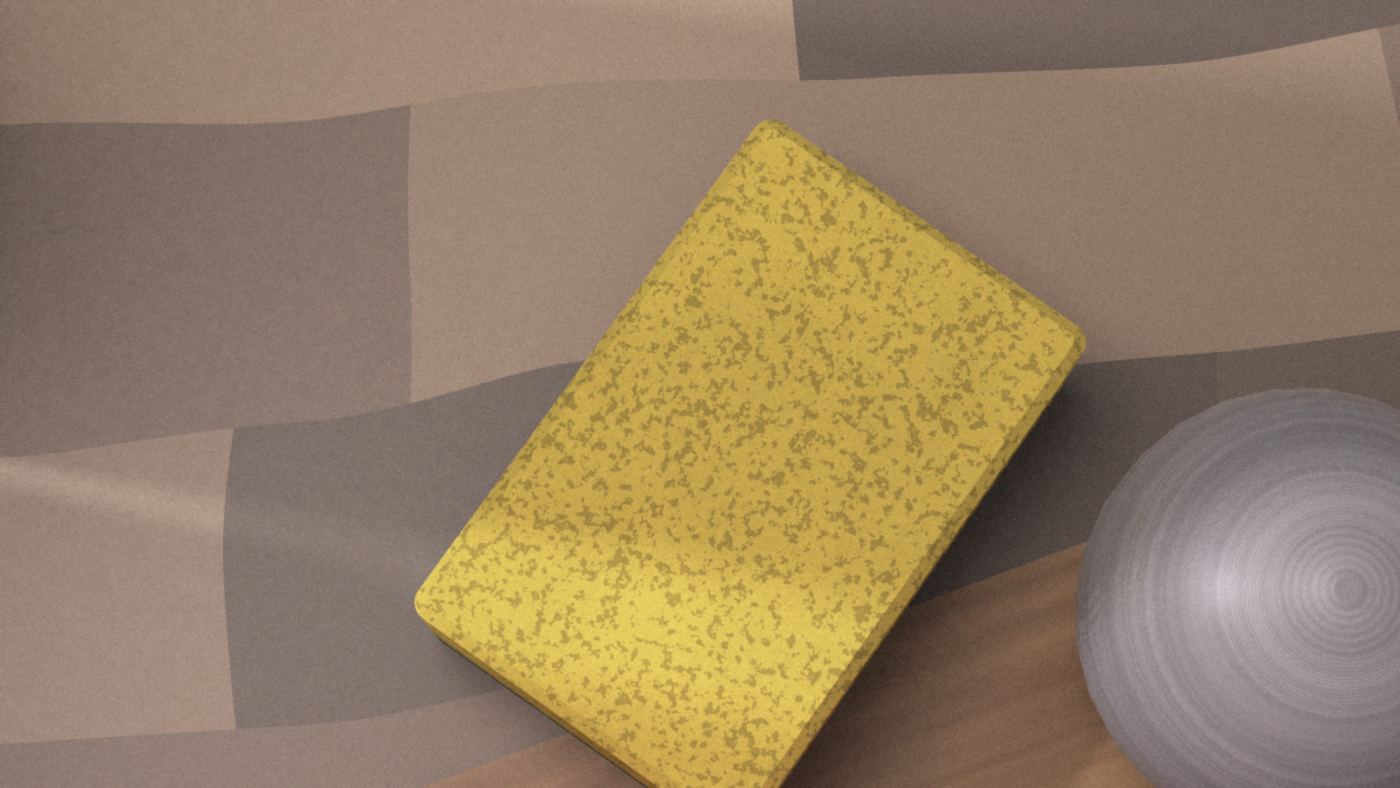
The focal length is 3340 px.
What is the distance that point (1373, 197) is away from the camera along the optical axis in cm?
56.5

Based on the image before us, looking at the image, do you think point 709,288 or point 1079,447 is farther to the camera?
point 1079,447

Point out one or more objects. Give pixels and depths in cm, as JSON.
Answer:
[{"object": "sponge", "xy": [750, 474], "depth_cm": 51.7}]

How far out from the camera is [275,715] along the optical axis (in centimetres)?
55.0

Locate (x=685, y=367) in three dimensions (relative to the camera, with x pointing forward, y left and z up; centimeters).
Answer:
(51.9, 0.2, 0.4)

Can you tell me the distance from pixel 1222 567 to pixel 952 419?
0.053 metres

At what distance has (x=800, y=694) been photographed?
51.1 cm

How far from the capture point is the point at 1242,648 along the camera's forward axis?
1.590 feet

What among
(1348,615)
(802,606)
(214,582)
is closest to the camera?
(1348,615)

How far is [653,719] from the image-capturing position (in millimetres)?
510

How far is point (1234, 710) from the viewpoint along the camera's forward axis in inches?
19.18

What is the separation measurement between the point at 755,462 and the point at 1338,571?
0.301 feet

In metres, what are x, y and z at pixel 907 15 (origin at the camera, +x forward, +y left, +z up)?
(0.570, -0.035, 0.065)

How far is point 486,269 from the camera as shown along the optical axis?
56.3 cm

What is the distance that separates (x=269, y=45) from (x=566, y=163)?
0.180ft

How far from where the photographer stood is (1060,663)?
1.806ft

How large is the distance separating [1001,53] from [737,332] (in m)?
0.083
